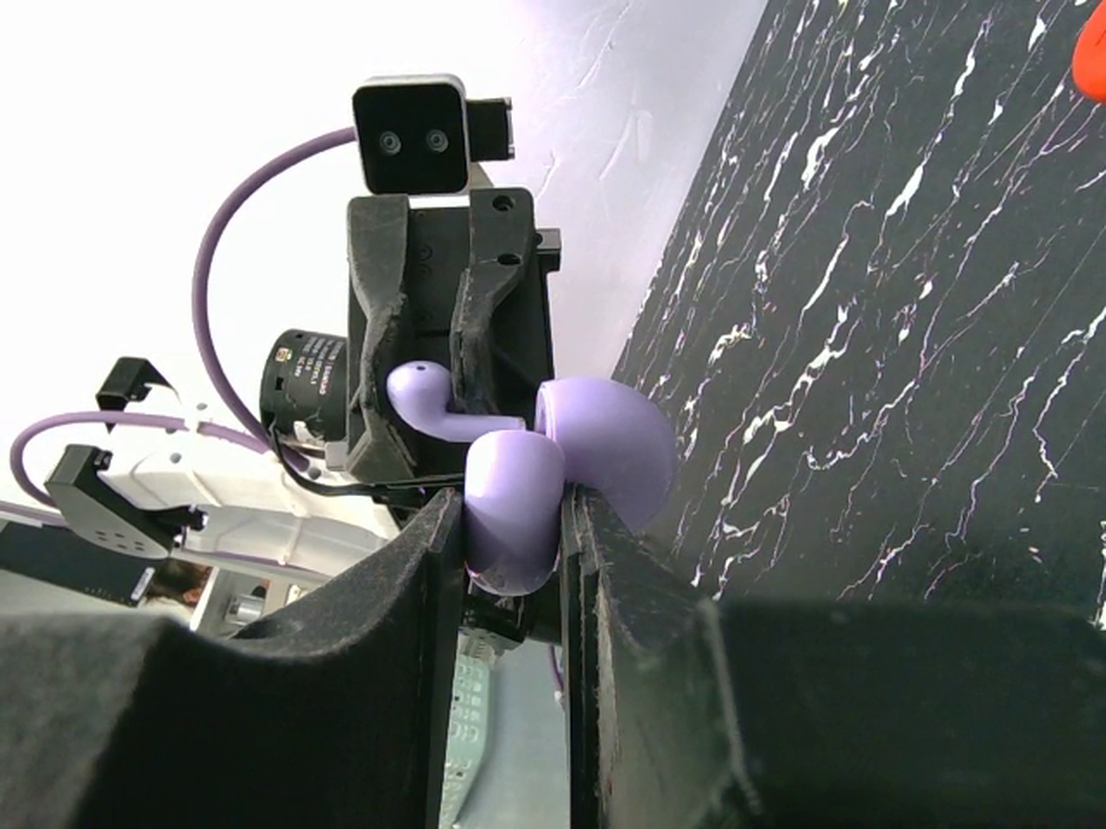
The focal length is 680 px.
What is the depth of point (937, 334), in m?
0.30
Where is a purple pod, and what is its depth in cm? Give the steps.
Position in the image: (512, 467)
Edges: (514, 430), (514, 594)
Span in pixels = 594 − 430 = 164 px
Actual span ≈ 3.3 cm
Distance = focal length × actual span ÷ span in pixels = 680 × 3.3 ÷ 164 = 13.7 cm
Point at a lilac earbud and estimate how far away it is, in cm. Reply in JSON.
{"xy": [420, 387], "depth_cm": 14.6}
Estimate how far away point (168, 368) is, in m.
0.78
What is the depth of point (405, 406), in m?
0.15
